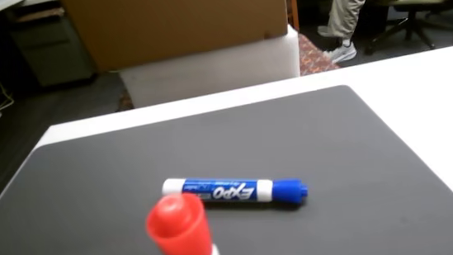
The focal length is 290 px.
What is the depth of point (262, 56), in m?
0.54
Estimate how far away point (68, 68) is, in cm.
184.6
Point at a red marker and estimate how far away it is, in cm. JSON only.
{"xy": [176, 222], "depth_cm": 9.0}
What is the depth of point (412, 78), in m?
0.33
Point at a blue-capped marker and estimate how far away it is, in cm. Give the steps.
Pixel: (262, 191)
Endpoints: (162, 190), (307, 191)
Span in the image = √((307 - 162)² + (191 - 190)²) = 145 px
Actual span ≈ 11.5 cm
Depth = focal length × actual span / span in the image = 290 × 11.5 / 145 = 23.0 cm
